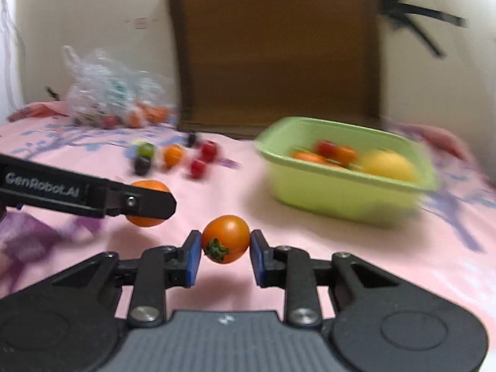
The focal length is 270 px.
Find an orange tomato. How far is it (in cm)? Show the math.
Location: (225, 244)
Edge pixels: (225, 215), (225, 264)
Apparent size = 264 - 215 = 49 px
True size: about 2.6 cm
Distance = focal length * true size / apparent size = 270 * 2.6 / 49 = 14.3 cm
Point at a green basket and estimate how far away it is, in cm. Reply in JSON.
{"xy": [331, 190], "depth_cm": 21.6}
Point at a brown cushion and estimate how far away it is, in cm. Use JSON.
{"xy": [274, 42], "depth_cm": 41.8}
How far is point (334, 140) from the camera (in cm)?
34.8
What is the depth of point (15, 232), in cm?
19.7
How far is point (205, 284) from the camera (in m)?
0.16
